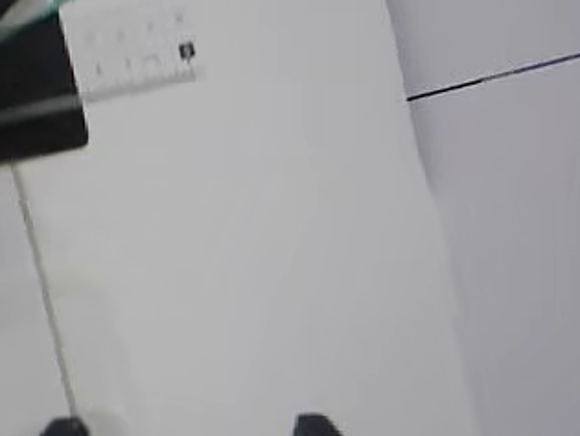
Operator: If you stretched a string from pixel (312,265) straight to pixel (406,276), how long would it be?
Robot: 17.9 centimetres
Operator: camera to pixel (278,10) distance pls
Robot: 67.8 centimetres
Operator: What's the distance from my viewpoint to pixel (201,251)?
Robot: 52.8 centimetres
Operator: Camera-to-pixel (406,276) range?
Robot: 81.0 centimetres
